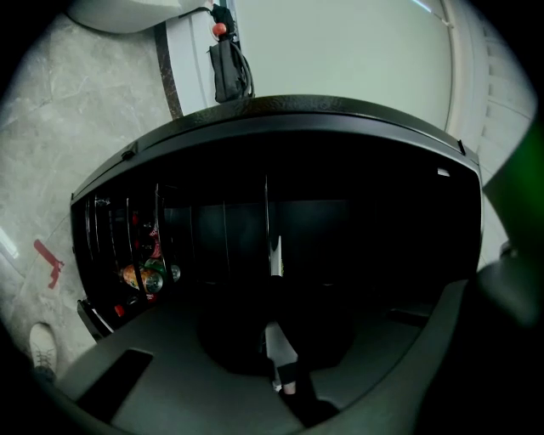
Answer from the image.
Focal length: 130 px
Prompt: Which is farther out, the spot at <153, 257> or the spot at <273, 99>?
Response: The spot at <153, 257>

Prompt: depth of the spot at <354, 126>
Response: ~6.8 centimetres

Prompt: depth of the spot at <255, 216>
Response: ~38.2 centimetres

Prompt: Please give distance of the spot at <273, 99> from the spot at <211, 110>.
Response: ~4.8 centimetres

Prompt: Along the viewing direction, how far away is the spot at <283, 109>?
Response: ~7.3 centimetres

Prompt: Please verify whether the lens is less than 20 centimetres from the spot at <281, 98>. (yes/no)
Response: Yes

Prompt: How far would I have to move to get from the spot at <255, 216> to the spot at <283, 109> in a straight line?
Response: ~32.3 centimetres

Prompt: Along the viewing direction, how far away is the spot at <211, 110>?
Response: ~7.9 centimetres

